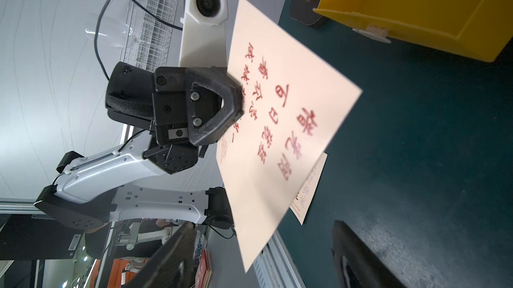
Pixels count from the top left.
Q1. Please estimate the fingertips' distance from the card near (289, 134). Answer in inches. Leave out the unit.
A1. 2

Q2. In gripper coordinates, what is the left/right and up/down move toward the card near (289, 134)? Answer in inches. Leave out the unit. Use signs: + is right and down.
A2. [1, -2]

